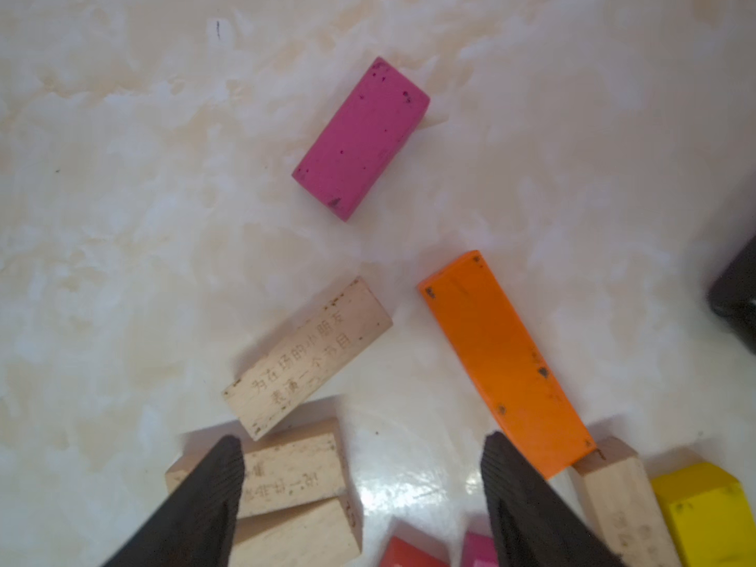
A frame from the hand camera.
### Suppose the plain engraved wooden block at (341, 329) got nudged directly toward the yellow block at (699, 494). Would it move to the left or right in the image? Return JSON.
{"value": "right"}

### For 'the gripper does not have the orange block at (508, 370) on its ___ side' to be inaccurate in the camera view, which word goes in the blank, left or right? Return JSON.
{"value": "right"}

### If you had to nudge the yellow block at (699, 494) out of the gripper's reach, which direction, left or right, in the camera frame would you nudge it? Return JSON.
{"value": "right"}

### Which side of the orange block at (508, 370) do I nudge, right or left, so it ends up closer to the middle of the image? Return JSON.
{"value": "right"}

